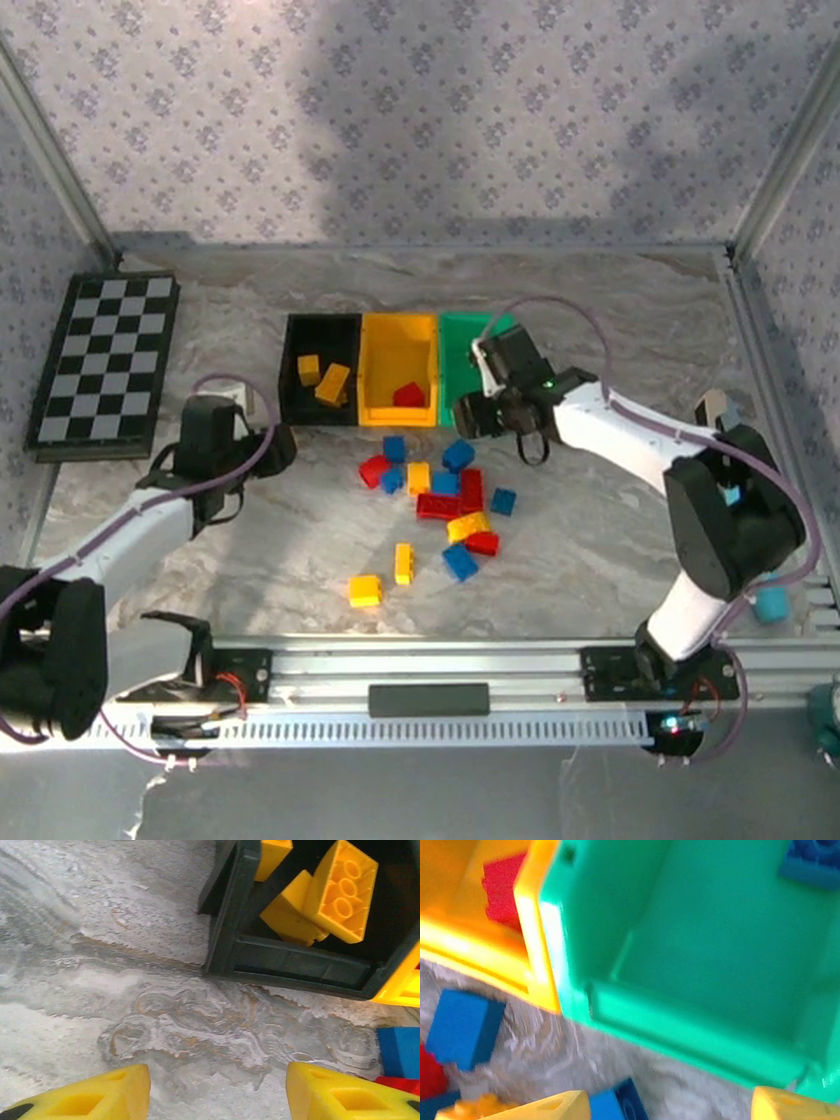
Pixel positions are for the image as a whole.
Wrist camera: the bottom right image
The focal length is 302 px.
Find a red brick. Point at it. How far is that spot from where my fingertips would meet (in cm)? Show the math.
Where the fingertips would meet: at (671, 1103), depth ≈ 9.3 cm
Red brick: at (500, 889), depth ≈ 15.0 cm
Ahead = object depth - fingertip depth = 15.0 - 9.3 = 5.7 cm
Right of the fingertips ≈ -8.5 cm
Down from the fingertips ≈ -8.6 cm
Straight-line distance = √(ahead² + right² + down²) = √(5.7² + (-8.5)² + (-8.6)²) = 13.4 cm
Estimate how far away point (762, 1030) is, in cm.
15.6
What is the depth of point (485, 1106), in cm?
15.9
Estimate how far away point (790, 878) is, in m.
0.155
